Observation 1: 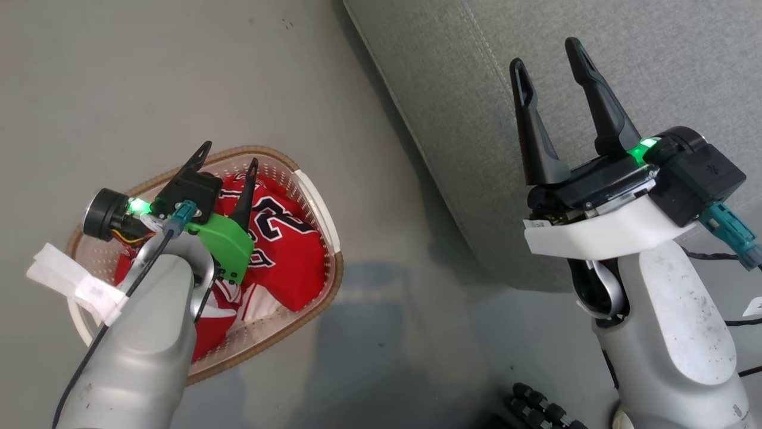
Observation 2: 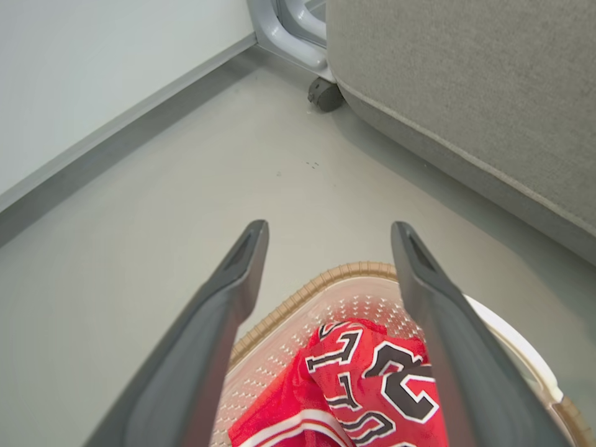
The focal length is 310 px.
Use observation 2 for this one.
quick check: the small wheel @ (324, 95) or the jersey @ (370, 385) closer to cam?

jersey

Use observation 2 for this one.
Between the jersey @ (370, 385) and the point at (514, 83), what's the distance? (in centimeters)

26.4

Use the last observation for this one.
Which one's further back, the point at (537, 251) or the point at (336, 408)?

point at (537, 251)

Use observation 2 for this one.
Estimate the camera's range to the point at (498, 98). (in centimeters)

24.6

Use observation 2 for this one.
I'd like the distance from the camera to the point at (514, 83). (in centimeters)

22.8

